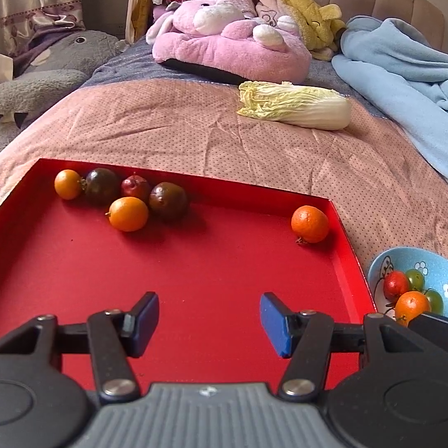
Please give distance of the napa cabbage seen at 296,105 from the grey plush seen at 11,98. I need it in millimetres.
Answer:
They're about 729 millimetres apart.
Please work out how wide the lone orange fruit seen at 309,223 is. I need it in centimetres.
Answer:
4.0 centimetres wide.
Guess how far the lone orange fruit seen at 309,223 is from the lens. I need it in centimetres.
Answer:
It's 29.5 centimetres away.
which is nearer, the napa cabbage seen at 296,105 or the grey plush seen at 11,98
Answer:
Closer: the napa cabbage
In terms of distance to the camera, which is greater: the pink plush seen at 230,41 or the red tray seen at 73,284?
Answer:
The pink plush is the more distant one.
